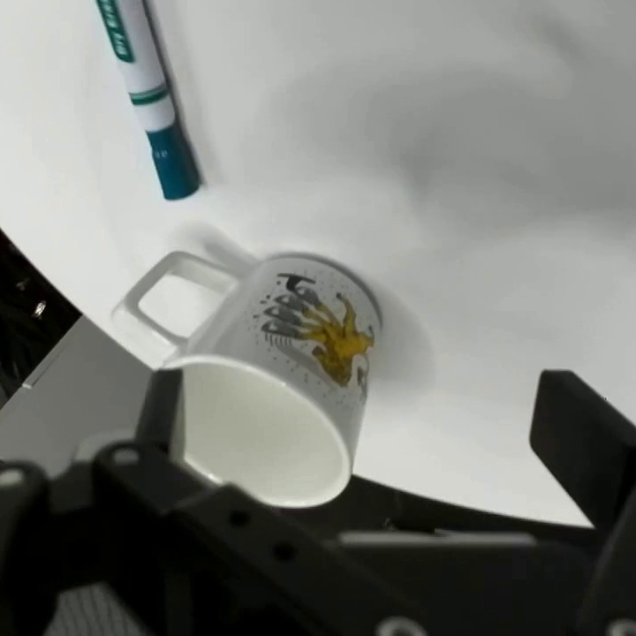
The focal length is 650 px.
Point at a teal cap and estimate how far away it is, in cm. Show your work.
Position in the image: (172, 155)
Edges: (164, 129), (185, 197)
Size in pixels = sqrt((185 - 164)**2 + (197 - 129)**2) = 71 px
Physical size ~ 3.3 cm
Distance = focal length * physical size / size in pixels = 650 * 3.3 / 71 = 30.2 cm
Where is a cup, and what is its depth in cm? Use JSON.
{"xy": [270, 360], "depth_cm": 26.5}
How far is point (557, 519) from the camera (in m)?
0.406
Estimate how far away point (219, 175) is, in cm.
31.1
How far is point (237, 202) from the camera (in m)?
0.318
